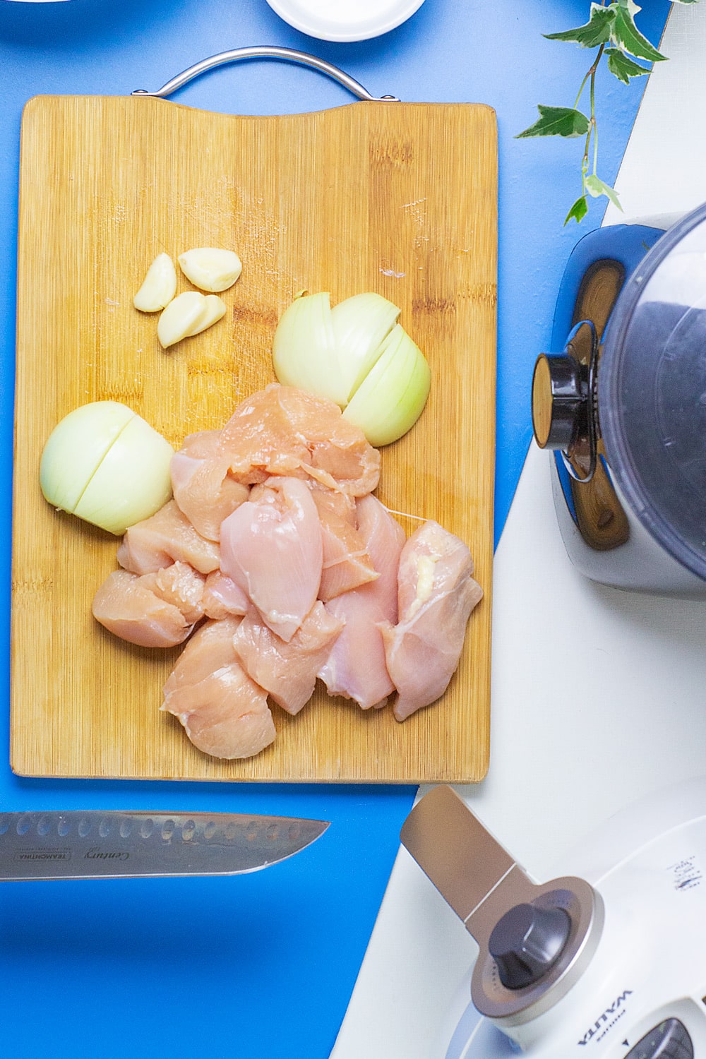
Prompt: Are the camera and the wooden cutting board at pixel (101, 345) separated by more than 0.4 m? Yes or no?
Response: yes

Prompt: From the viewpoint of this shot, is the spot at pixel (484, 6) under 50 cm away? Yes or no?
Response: no

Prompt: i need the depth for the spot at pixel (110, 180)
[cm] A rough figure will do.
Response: ~68 cm

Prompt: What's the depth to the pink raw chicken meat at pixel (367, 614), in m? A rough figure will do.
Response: ~0.67 m

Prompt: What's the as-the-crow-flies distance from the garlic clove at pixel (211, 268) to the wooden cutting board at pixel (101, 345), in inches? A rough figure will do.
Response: ~3 in

